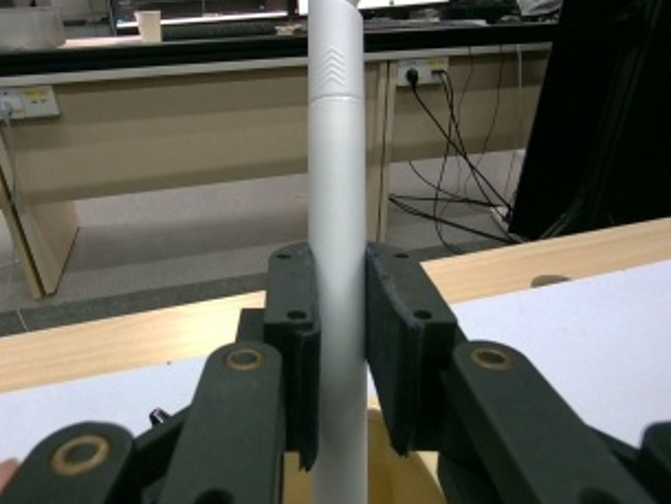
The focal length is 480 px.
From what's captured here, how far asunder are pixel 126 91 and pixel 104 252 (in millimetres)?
741

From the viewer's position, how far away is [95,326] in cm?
40.5

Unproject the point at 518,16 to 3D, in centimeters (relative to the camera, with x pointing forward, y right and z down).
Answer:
(176.0, 65.3, -84.6)

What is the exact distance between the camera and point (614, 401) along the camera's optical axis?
316 mm

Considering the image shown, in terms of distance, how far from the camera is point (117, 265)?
1.762 m

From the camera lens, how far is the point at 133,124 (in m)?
1.429

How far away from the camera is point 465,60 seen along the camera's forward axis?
1593mm

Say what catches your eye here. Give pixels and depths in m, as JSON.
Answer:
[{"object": "white pen-like rod", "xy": [335, 207], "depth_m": 0.093}]

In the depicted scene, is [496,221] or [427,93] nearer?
[427,93]

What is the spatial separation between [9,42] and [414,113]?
4.216ft

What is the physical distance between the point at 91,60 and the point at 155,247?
105.5cm

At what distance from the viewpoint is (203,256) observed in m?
1.830

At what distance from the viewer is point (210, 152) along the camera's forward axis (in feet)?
5.081

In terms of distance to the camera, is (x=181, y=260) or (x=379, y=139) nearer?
(x=379, y=139)

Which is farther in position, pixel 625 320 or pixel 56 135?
pixel 56 135

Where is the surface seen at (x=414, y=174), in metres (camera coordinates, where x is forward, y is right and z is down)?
(2.179, 0.351, -0.346)

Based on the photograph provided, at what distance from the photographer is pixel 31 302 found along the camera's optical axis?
155.6 cm

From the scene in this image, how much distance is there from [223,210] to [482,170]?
44.62 inches
